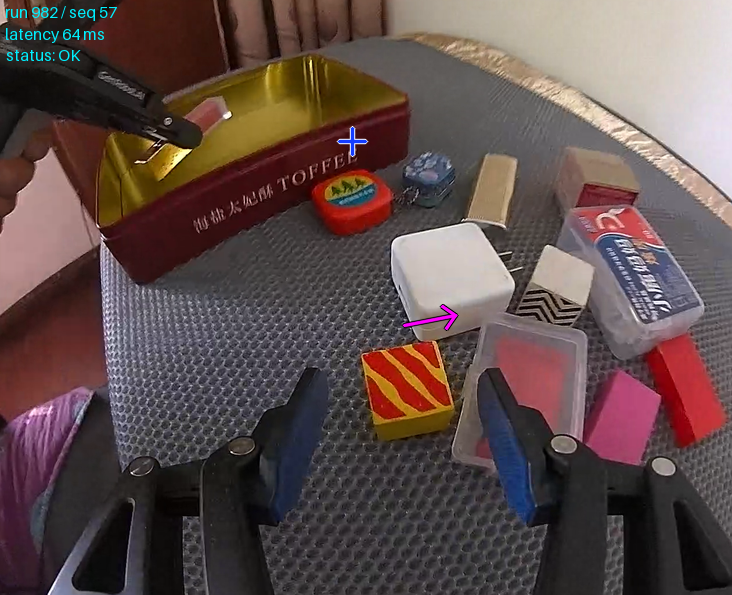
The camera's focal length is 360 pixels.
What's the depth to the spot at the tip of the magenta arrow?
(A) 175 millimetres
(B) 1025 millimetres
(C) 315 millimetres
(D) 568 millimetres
(A)
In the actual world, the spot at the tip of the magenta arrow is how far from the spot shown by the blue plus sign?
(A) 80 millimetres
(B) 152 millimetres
(B)
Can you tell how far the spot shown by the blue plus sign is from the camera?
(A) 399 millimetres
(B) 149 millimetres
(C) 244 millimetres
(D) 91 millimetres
(C)
